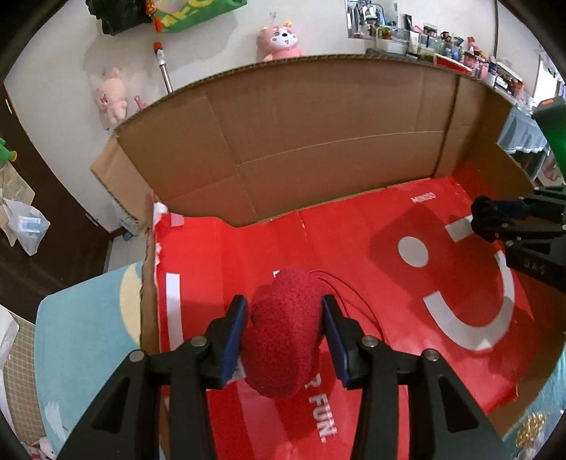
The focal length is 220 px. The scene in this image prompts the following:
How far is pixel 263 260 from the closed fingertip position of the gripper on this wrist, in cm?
6.3

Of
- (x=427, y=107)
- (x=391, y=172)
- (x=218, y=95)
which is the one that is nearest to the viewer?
(x=218, y=95)

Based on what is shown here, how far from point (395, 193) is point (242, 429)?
25.2cm

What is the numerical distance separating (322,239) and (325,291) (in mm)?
74

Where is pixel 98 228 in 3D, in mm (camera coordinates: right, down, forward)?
(-1315, -121, 1126)

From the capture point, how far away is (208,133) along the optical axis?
0.121 m

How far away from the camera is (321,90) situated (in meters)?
0.113

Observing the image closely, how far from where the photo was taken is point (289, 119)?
0.421 feet

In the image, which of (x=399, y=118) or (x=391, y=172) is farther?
(x=391, y=172)

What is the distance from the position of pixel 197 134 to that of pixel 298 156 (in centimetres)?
7.7

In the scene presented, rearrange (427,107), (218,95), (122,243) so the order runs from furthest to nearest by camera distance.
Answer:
(122,243) → (427,107) → (218,95)

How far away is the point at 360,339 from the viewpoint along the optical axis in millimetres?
77

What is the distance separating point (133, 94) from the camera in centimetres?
60.7

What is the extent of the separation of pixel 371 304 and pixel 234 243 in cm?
12.7

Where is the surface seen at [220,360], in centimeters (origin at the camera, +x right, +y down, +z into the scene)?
(-2.2, 4.1, 6.7)

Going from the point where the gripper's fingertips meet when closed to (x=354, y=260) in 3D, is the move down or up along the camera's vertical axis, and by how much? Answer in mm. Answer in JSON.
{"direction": "up", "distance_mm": 22}

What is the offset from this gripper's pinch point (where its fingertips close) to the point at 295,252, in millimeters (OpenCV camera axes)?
(11, -29, 56)

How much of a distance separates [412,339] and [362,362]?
97 mm

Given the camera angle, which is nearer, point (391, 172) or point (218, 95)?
point (218, 95)

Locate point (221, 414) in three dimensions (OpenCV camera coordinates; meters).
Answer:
(-0.041, 0.112, 0.107)

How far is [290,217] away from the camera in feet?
0.675

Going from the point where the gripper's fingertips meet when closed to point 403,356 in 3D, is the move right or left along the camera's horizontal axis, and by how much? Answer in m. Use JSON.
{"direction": "right", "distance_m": 0.048}

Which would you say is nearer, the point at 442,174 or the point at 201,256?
the point at 201,256

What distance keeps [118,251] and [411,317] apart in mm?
1641

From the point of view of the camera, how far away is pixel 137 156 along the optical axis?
115 millimetres

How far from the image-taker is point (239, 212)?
0.191 metres

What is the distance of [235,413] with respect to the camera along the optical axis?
0.112 m
